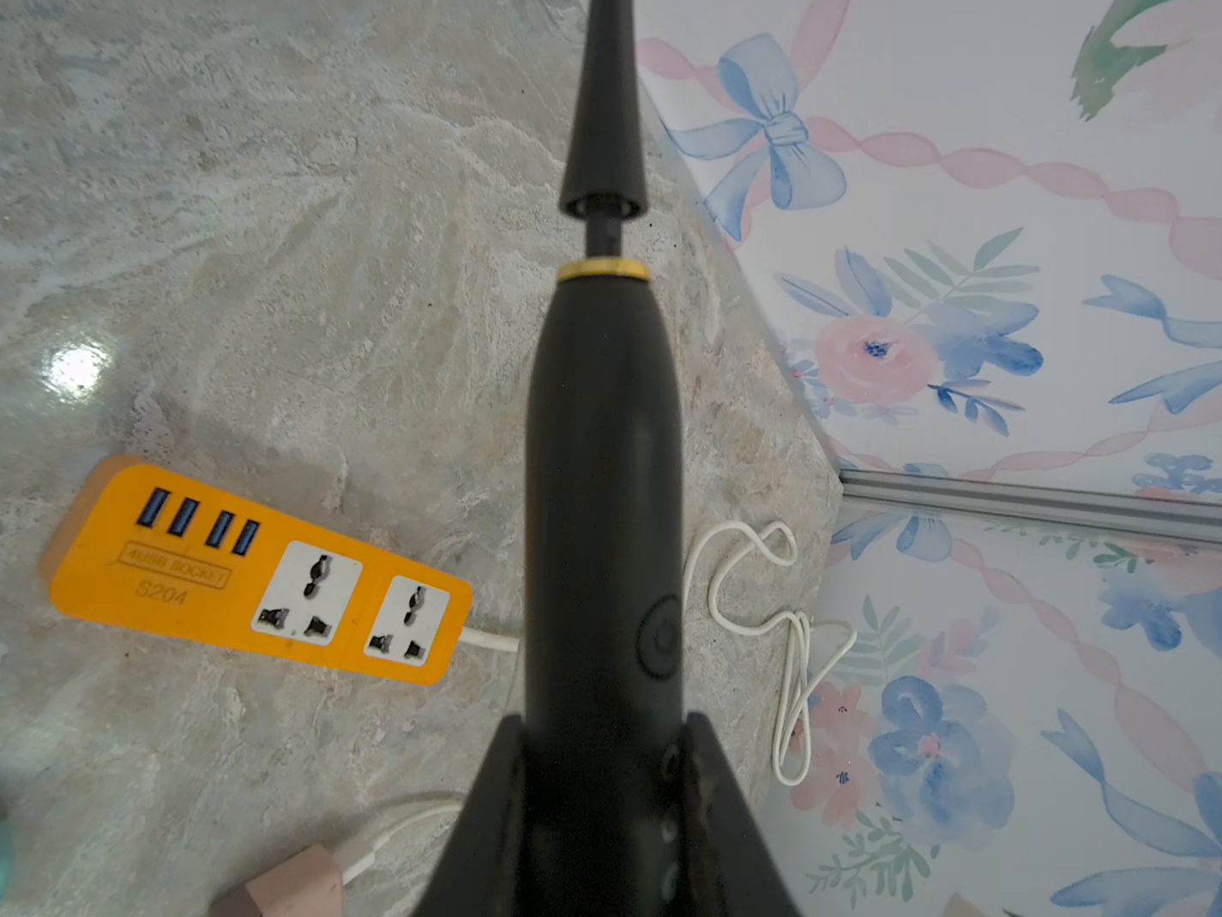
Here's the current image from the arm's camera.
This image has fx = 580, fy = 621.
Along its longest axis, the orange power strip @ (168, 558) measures 6.3 in.
